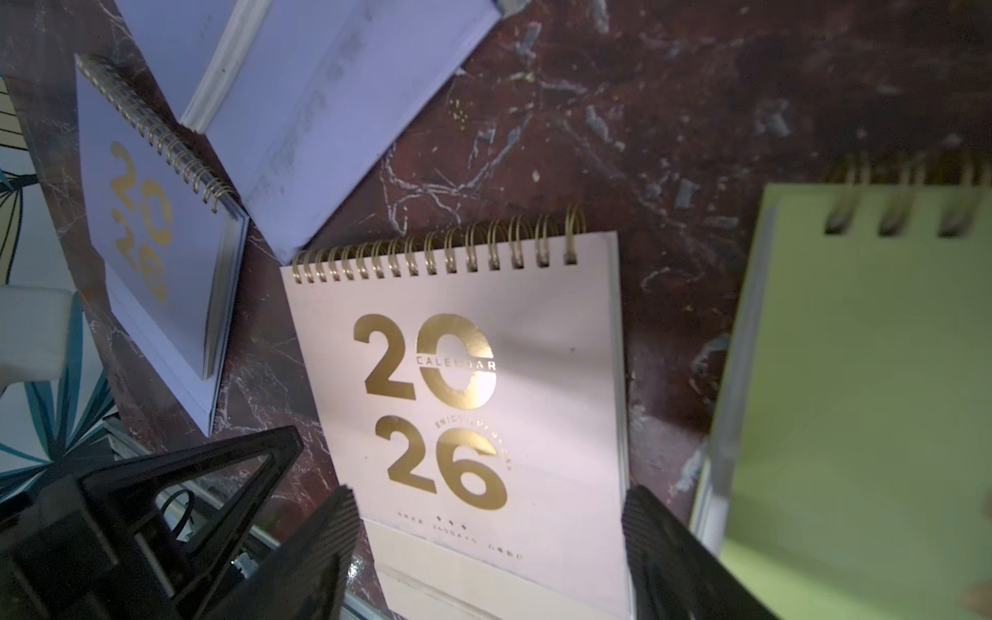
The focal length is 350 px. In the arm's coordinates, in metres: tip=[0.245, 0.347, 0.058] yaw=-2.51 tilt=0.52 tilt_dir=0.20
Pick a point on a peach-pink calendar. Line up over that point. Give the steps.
Peach-pink calendar: at (536, 376)
Spot straight below the gripper: (535, 433)
Offset right in the picture ≈ 0.000 m
Offset up in the picture ≈ 0.021 m
Picture right, in the arm's axes = (cos(yaw), sin(yaw)) = (cos(-2.51), sin(-2.51)) = (-0.807, -0.590)
Picture up, in the arm's axes = (-sin(yaw), cos(yaw)) = (0.590, -0.807)
Move = offset right · picture right + offset up · picture up = 0.000 · (-0.807, -0.590) + 0.021 · (0.590, -0.807) = (0.012, -0.017) m
Goal = tip + move = (0.245, 0.347) + (0.012, -0.017) = (0.257, 0.330) m
Length of the move = √(0.012² + (-0.017)²) = 0.021 m
Lined up already (within 0.02 m)? 0.021 ≥ 0.02, so no
